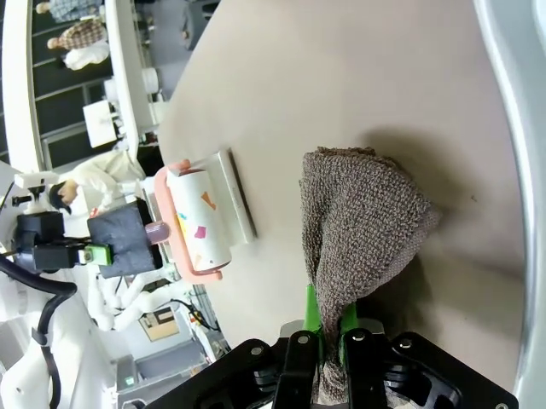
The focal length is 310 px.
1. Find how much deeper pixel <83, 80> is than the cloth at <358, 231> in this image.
The gap is 489cm.
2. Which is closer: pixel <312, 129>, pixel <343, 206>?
Pixel <343, 206> is nearer the lens.
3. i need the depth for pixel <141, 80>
Close to 136cm.
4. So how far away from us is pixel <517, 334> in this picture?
That's 10cm.
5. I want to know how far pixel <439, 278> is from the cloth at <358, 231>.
approx 6cm
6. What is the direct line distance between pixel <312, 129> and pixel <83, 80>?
Approximately 659cm.
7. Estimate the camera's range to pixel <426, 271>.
Its depth is about 14cm.
